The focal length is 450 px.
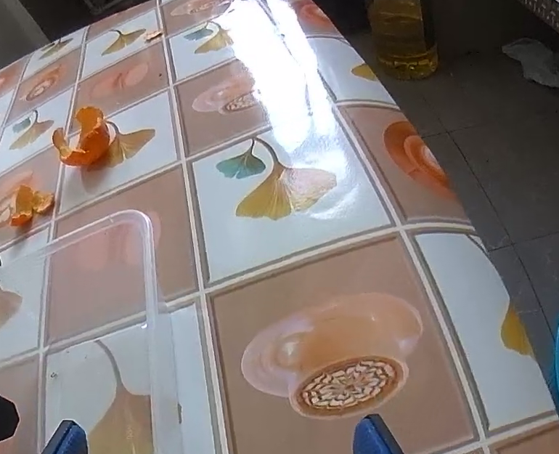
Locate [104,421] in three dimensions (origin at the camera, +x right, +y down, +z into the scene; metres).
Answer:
(-0.077, 0.085, 0.174)

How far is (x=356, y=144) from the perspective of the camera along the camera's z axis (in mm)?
241

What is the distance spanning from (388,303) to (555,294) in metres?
0.611

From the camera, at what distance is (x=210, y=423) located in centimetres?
16.4

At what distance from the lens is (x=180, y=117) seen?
30.4 cm

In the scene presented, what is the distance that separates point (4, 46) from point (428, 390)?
1.182 meters

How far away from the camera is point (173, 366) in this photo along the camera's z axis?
18.3cm

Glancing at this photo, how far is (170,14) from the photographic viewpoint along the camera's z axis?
437mm

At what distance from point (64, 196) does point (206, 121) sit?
4.39 inches

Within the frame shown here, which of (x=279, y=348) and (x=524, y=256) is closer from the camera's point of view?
(x=279, y=348)

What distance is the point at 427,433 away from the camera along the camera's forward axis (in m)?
0.142

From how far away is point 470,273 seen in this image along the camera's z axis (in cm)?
18.8

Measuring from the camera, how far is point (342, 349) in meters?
0.170

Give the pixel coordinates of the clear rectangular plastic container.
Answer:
(105, 386)

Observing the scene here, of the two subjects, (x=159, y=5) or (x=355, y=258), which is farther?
(x=159, y=5)

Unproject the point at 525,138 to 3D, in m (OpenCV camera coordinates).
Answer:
(0.520, -0.207, 0.835)

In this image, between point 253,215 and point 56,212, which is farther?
point 56,212

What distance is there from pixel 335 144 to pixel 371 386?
0.134m
